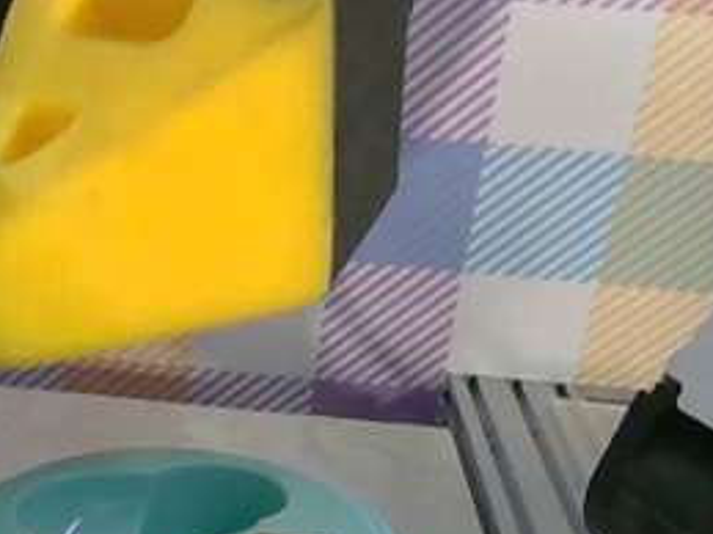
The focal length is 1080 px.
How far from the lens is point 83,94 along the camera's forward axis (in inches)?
3.11

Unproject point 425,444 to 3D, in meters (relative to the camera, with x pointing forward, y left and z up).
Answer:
(0.674, -0.040, -0.109)

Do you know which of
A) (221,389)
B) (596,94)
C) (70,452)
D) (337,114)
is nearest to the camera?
(337,114)

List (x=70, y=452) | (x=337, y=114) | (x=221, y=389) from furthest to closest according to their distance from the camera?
(x=221, y=389)
(x=70, y=452)
(x=337, y=114)

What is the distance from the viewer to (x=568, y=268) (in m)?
0.75

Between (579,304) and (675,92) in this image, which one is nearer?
(675,92)

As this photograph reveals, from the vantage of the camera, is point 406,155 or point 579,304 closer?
point 406,155

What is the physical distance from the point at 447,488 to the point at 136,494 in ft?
1.80

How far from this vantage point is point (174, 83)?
7.9cm

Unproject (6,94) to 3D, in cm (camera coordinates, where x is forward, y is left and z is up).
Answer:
(7.9, 2.6, 1.3)

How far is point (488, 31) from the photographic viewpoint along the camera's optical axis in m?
0.68

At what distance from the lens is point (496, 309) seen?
75.3 cm

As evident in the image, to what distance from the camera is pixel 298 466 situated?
62.7 centimetres

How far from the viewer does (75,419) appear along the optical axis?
634mm

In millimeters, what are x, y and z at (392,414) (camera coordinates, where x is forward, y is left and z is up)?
(775, -23, -104)

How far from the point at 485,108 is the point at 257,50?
2.075 feet

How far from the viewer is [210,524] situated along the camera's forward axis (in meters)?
0.10

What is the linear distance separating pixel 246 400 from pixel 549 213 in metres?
0.24

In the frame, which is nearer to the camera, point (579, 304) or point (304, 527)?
point (304, 527)

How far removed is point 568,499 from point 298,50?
58.7cm

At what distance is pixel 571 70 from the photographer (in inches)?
27.45

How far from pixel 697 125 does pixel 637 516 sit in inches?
14.32

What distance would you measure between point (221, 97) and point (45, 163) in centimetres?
1.4
